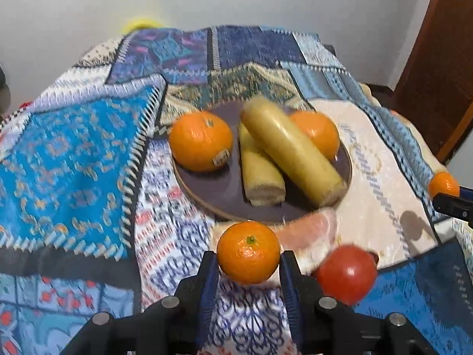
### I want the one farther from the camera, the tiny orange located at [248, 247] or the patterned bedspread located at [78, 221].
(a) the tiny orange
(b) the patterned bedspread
(b) the patterned bedspread

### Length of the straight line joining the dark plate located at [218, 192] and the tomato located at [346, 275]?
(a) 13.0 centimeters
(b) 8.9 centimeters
(a) 13.0 centimeters

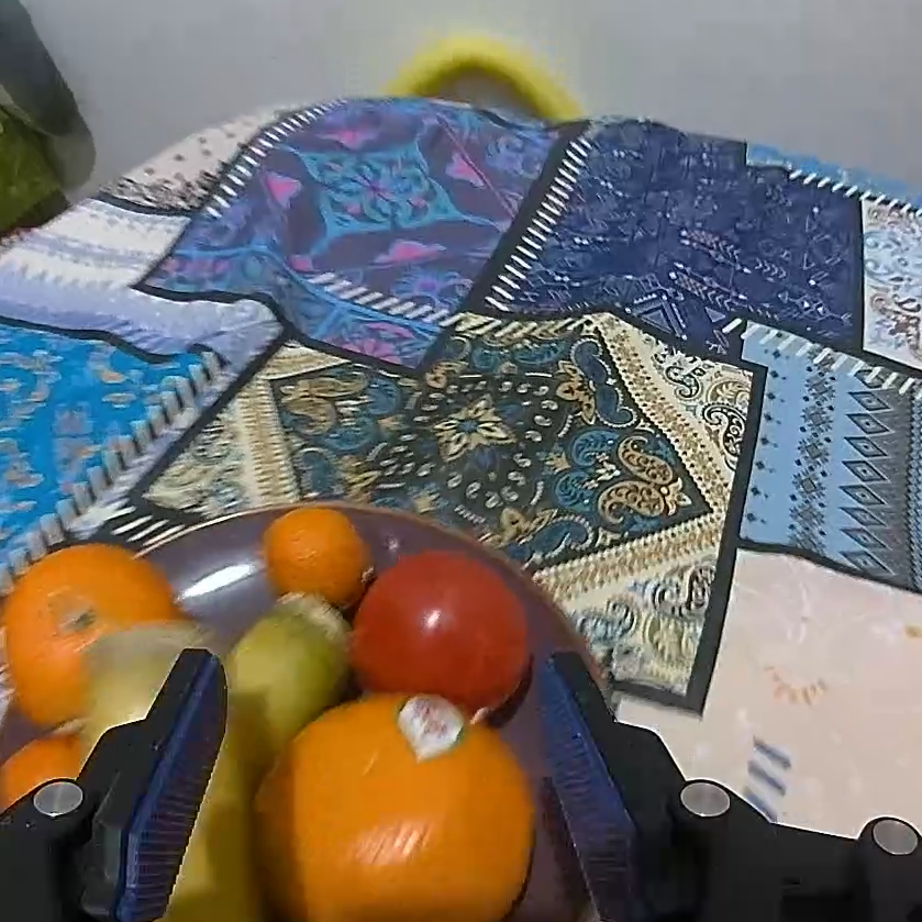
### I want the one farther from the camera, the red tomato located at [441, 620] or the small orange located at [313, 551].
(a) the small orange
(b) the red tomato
(a) the small orange

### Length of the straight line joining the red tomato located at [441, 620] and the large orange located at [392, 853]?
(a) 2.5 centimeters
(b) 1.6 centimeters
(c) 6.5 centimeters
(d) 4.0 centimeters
(c) 6.5 centimeters

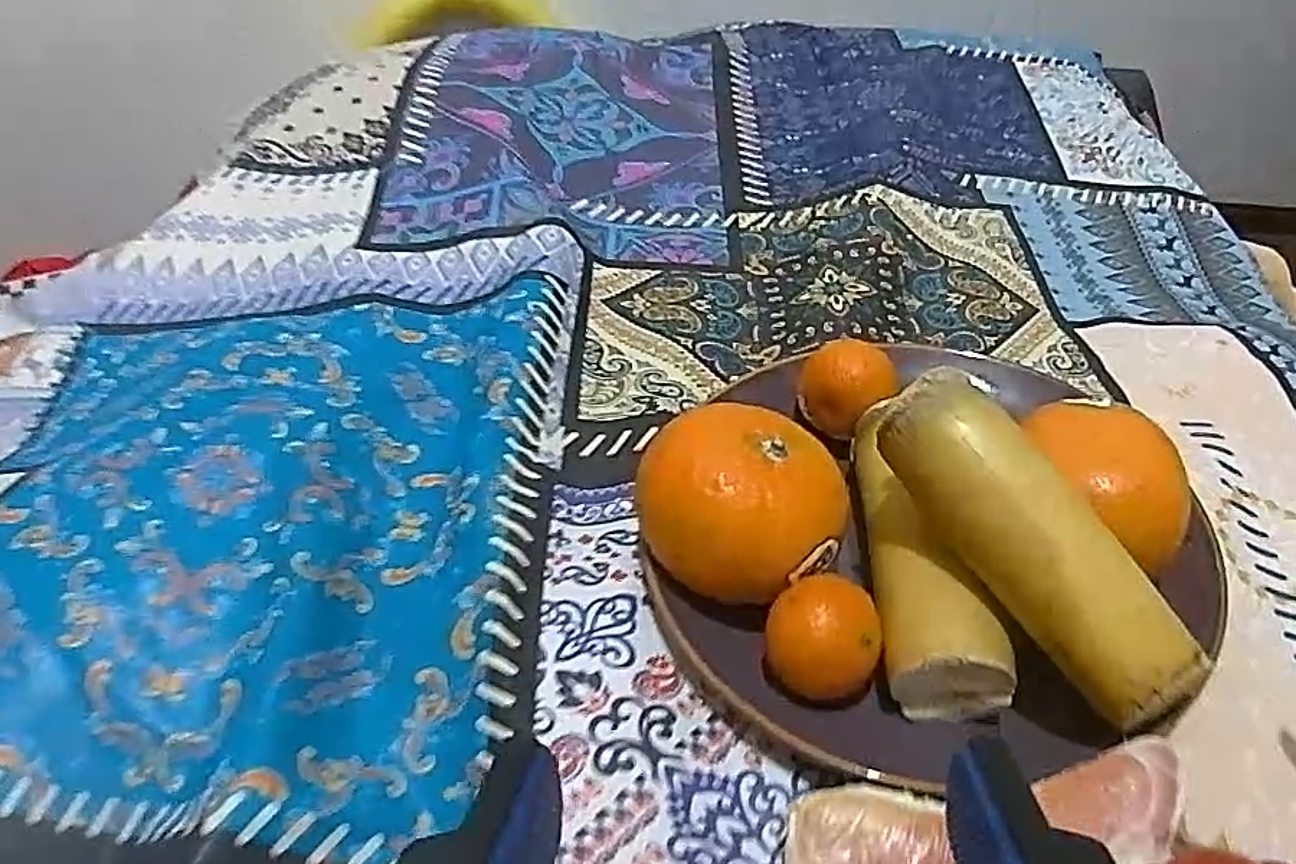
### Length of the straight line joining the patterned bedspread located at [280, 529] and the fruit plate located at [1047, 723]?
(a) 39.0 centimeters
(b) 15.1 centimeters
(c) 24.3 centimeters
(c) 24.3 centimeters

